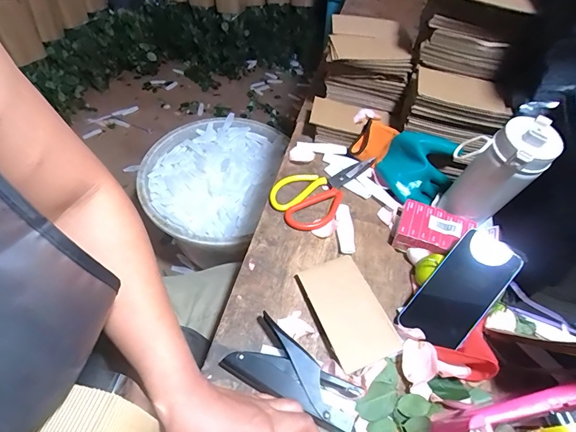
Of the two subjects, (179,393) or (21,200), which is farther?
(179,393)

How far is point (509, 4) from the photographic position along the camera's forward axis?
1.716 feet

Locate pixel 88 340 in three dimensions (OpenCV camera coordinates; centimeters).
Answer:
(-13.4, 8.4, 23.9)

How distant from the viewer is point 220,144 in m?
1.327

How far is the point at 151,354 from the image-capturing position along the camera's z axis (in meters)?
0.311

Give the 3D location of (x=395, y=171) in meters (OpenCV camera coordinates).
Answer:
(0.180, -0.075, 0.587)

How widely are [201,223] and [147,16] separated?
1761 mm

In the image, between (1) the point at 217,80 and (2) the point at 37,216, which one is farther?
(1) the point at 217,80

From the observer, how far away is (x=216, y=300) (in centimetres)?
53.2

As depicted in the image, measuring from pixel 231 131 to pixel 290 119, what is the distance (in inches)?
27.61

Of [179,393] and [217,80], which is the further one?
[217,80]

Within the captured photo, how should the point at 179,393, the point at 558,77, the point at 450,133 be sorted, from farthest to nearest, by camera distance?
the point at 450,133, the point at 558,77, the point at 179,393

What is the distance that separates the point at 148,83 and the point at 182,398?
2.251 metres

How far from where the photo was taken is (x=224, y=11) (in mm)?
2103

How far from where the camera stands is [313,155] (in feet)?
2.091

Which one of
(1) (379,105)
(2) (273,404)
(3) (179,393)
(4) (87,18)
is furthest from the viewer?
(4) (87,18)

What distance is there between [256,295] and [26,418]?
287 mm

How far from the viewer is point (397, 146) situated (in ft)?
1.948

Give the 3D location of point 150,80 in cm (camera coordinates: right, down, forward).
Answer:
(-85.9, -85.1, 222.4)

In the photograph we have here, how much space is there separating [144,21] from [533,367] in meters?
2.498

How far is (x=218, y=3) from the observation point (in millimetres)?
2117

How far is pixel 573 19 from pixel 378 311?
43.7 centimetres

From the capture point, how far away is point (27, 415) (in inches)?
8.19
